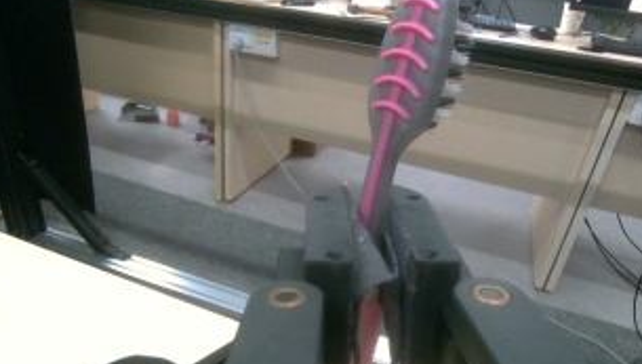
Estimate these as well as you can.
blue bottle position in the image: not in this picture
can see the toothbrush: yes
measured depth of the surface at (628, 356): 122 cm
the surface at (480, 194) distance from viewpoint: 201 cm
